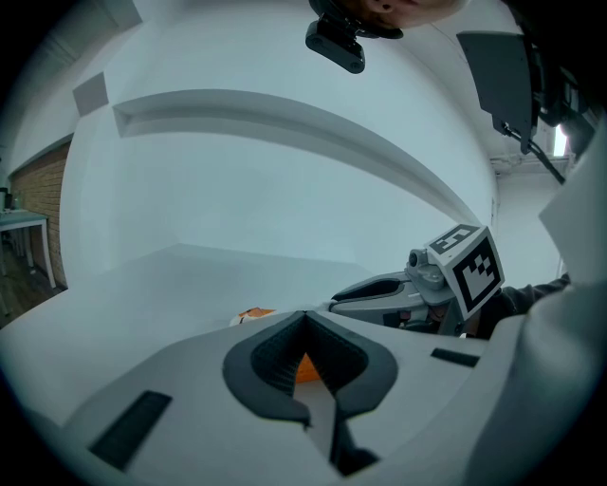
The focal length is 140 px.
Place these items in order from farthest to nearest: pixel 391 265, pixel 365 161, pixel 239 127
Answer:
1. pixel 391 265
2. pixel 365 161
3. pixel 239 127

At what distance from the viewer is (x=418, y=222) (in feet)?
3.507

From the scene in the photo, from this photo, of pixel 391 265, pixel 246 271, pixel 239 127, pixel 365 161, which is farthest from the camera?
pixel 391 265

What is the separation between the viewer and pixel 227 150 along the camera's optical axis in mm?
600

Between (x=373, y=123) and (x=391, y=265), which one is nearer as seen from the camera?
(x=373, y=123)

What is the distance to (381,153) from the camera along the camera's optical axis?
0.810 meters

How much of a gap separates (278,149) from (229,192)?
0.339 m

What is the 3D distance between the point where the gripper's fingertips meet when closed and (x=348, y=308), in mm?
54

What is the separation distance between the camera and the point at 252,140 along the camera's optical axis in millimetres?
626

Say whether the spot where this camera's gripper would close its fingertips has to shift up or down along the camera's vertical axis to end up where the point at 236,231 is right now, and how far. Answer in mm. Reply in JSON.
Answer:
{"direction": "up", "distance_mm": 110}

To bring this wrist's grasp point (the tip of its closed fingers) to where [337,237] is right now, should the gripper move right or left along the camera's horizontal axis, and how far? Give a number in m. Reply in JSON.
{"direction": "right", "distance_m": 0.192}

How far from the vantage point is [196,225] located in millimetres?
624

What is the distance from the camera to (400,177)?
0.932 meters

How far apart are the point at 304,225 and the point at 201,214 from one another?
0.545 m

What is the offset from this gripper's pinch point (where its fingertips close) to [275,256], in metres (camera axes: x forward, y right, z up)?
(0.633, -0.159, -0.024)

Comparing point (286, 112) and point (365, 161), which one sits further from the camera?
point (365, 161)

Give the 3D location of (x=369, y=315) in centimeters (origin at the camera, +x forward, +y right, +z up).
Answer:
(12.7, 6.6, -7.4)

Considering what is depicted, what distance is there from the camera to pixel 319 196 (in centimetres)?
77.7

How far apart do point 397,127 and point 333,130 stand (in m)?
0.443

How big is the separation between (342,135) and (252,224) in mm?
738

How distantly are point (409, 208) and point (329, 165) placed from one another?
30.45 inches

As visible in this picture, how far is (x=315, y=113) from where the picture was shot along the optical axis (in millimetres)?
572

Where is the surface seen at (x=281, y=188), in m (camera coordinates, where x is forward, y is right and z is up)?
(0.713, -0.119, 0.280)

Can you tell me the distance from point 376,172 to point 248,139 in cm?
81.7

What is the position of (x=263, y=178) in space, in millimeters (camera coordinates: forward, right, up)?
(679, -208, 322)

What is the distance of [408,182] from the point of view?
3.166 feet

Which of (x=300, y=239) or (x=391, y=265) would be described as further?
(x=391, y=265)
